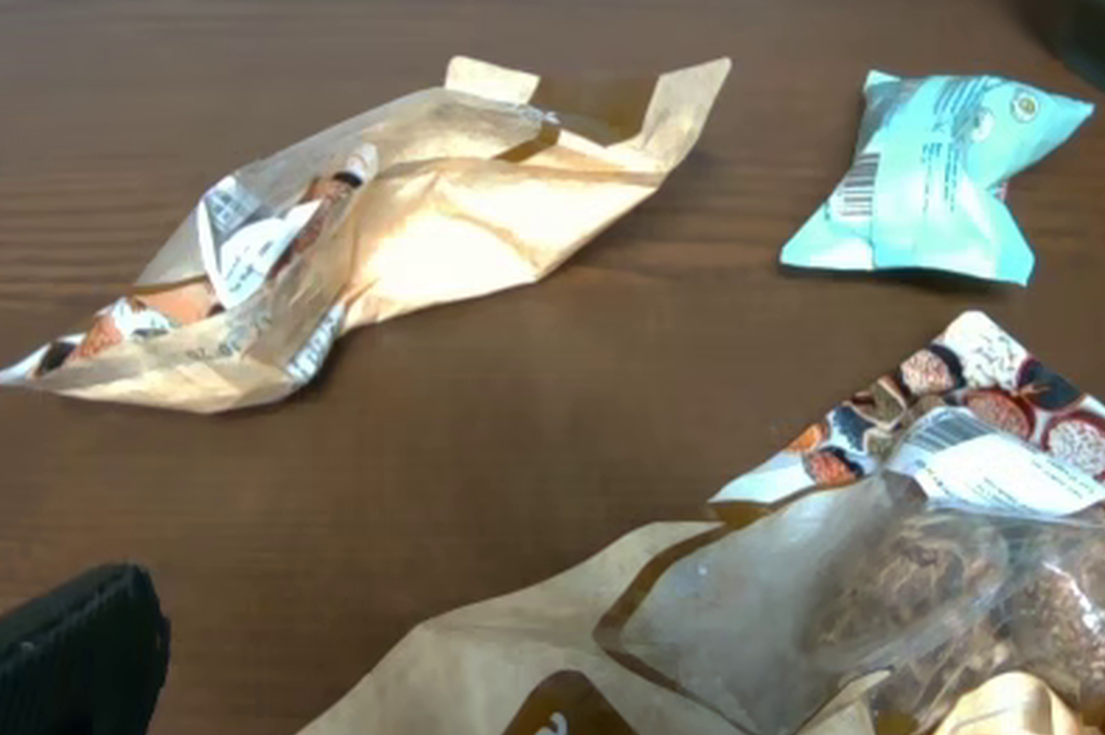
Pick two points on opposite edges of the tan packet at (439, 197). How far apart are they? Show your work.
Actual size ≈ 21.9 cm
Opposite edges: (61, 391), (693, 68)
Size in pixels = √((693 − 61)² + (391 − 68)²) = 710 px
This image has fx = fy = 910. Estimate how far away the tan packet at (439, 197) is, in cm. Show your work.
Depth = focal length × actual size / size in pixels = 910 × 21.9 / 710 = 28.1 cm
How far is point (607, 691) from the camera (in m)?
0.187
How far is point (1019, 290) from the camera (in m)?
0.311
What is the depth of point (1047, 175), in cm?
35.6
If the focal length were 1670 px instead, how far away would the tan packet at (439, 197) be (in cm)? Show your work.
Depth = focal length × actual size / size in pixels = 1670 × 21.9 / 710 = 51.5 cm
